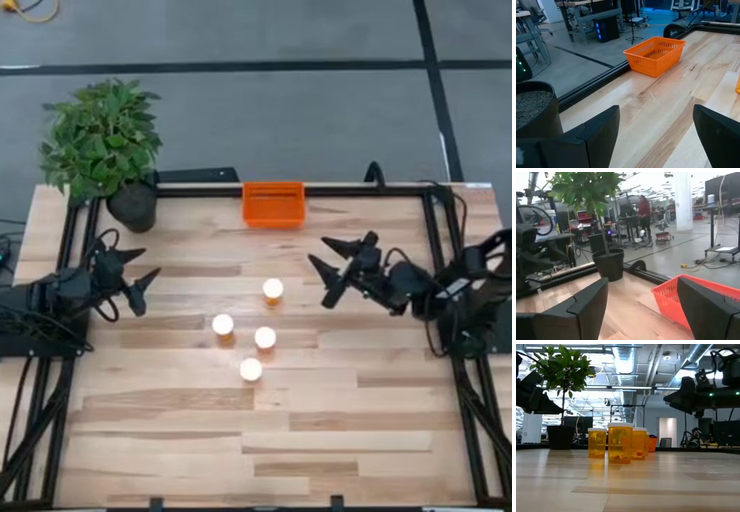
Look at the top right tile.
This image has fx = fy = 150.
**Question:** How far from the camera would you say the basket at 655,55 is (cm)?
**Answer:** Around 49.4 cm

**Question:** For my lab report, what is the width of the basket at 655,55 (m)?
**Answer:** Around 0.168 m

